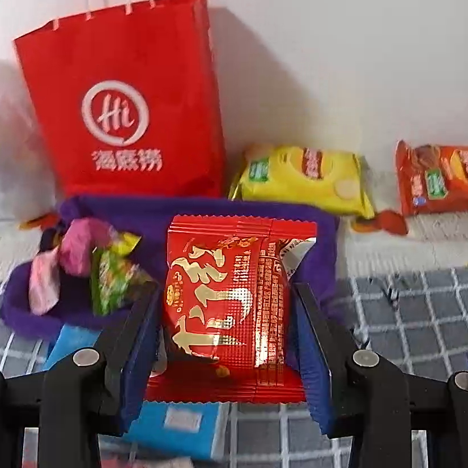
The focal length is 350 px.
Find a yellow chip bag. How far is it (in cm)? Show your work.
Position in the image: (324, 178)
Edge pixels: (244, 168), (362, 186)
Size in pixels = sqrt((362 - 244)**2 + (186 - 168)**2) = 119 px
Real size ~ 15.9 cm
Depth = focal length * real size / size in pixels = 350 * 15.9 / 119 = 46.8 cm
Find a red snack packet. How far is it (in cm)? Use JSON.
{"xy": [230, 266], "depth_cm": 10.7}
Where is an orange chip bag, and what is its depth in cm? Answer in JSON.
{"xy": [441, 178], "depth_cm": 42.4}
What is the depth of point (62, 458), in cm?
4.4
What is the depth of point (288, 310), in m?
0.101
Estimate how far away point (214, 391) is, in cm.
9.4
